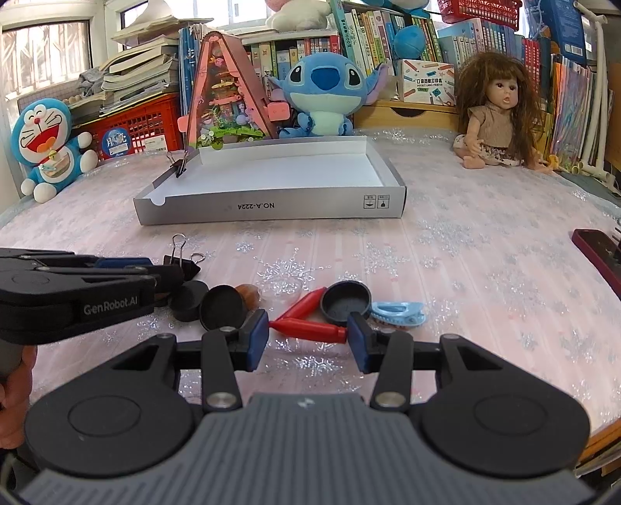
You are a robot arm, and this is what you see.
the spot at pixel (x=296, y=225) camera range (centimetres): 28.7
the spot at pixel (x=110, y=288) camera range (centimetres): 10.1
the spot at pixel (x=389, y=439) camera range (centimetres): 4.3
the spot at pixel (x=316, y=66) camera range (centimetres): 41.5
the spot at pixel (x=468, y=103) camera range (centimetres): 44.3
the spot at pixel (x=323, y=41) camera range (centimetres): 49.7
